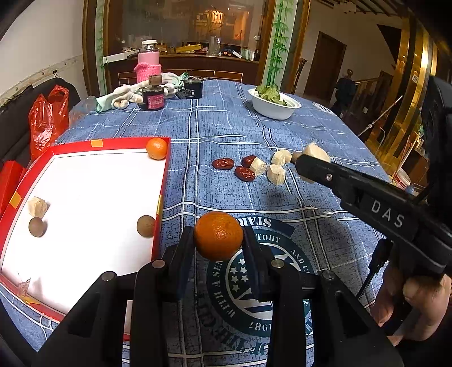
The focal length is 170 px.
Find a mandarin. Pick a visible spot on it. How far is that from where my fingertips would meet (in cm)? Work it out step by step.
Where the fingertips would meet: at (217, 230), depth ≈ 13.1 cm
Mandarin: at (217, 235), depth ≈ 10.0 cm
Forward = object depth − fingertip depth = 10.0 − 13.1 = -3.1 cm
Right of the fingertips ≈ 0.1 cm
Down from the fingertips ≈ -0.5 cm
Distance = √(forward² + right² + down²) = √((-3.1)² + 0.1² + (-0.5)²) = 3.1 cm
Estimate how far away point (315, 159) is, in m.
0.124
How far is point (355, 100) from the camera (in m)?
2.123
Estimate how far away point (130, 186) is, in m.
0.208
